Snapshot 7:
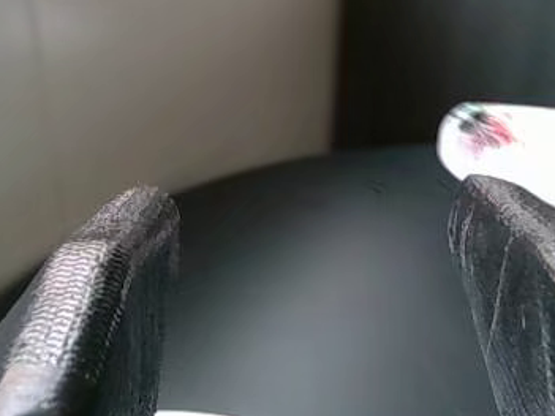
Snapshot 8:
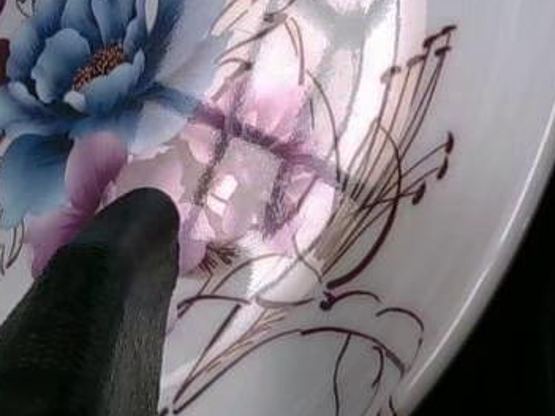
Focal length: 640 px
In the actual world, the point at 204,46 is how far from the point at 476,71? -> I get 6.1 centimetres.
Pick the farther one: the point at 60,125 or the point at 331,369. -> That's the point at 60,125.
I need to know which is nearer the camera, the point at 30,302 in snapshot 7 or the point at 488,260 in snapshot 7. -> Looks like the point at 30,302 in snapshot 7.
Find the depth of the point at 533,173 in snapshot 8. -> 7.4 centimetres.
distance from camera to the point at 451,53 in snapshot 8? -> Estimated at 9.6 centimetres.
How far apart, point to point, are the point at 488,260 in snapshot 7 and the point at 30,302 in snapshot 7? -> Straight line: 6.0 centimetres.
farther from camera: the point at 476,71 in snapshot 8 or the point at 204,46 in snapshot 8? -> My answer is the point at 204,46 in snapshot 8.
